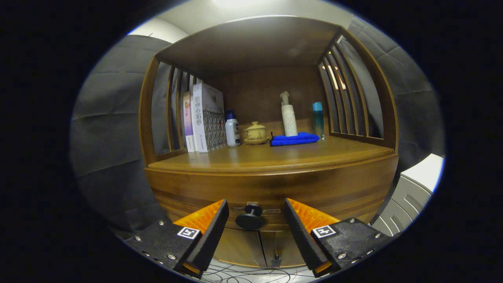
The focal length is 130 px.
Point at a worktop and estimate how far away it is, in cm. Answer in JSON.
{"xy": [275, 159], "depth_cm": 21.6}
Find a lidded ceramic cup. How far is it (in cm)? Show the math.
Pixel: (255, 132)
Edges: (245, 130), (265, 130)
Size in pixels = 265 - 245 = 20 px
Actual size ~ 6.7 cm
Distance from the camera = focal length * actual size / size in pixels = 130 * 6.7 / 20 = 43.5 cm
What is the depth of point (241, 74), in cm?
50.0
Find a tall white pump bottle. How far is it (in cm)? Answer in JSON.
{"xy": [289, 116], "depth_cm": 43.0}
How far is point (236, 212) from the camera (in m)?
0.186
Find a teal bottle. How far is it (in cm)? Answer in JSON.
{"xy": [318, 118], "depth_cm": 40.5}
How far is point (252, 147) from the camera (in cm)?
37.9
